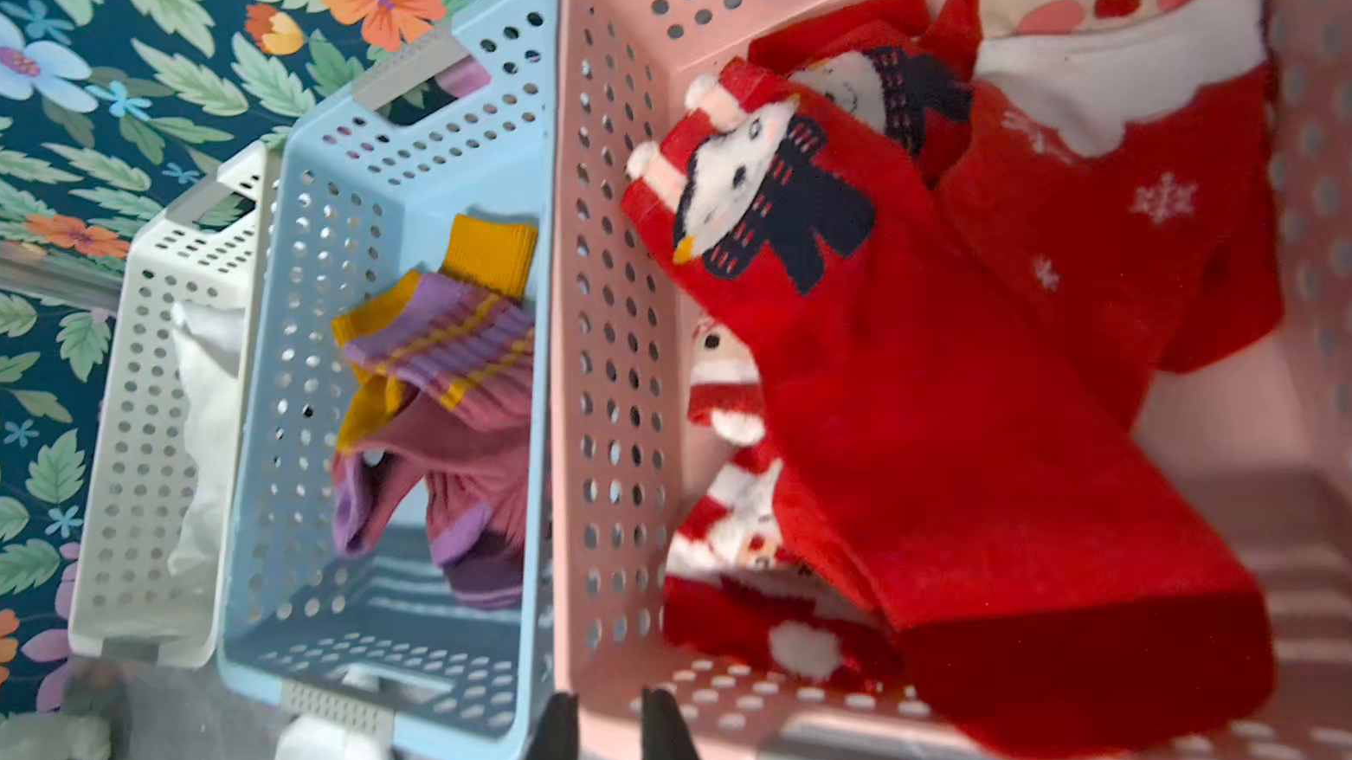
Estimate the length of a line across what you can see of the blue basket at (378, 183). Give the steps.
True size ≈ 29.6 cm
Opposite edges: (385, 734), (391, 61)
Apparent size = √((391 - 385)² + (734 - 61)²) = 673 px
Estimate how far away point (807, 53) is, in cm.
25.1
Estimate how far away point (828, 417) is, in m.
0.183
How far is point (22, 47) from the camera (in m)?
0.388
